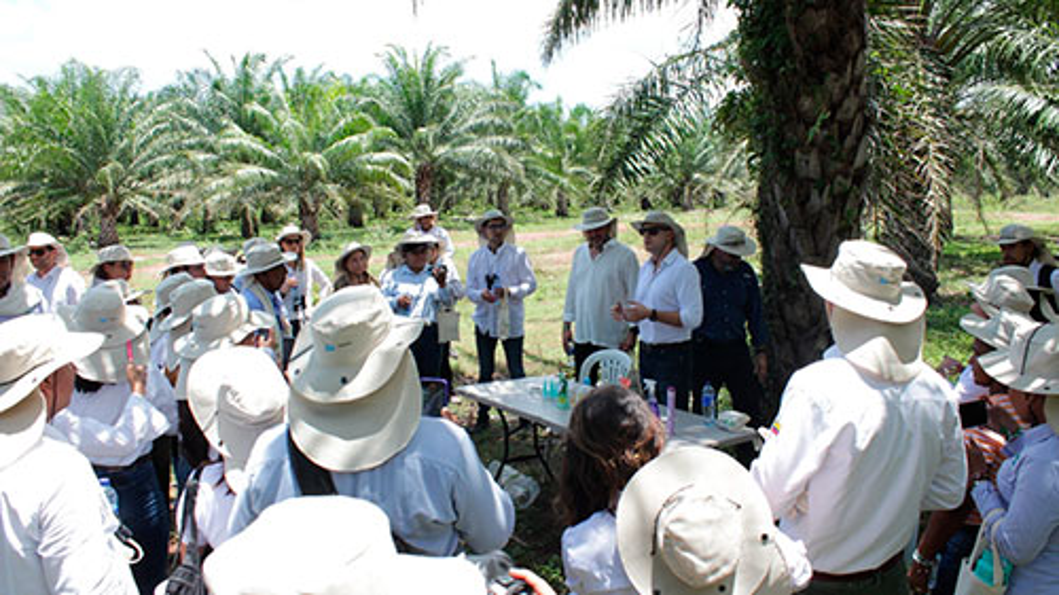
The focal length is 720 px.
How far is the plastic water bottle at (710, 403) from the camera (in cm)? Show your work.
Edge pixels: (709, 384), (709, 423)
Physical span ≈ 25.0 cm
Apparent span = 423 − 384 = 39 px
Distance = focal length × physical span ÷ apparent span = 720 × 25.0 ÷ 39 = 461.5 cm
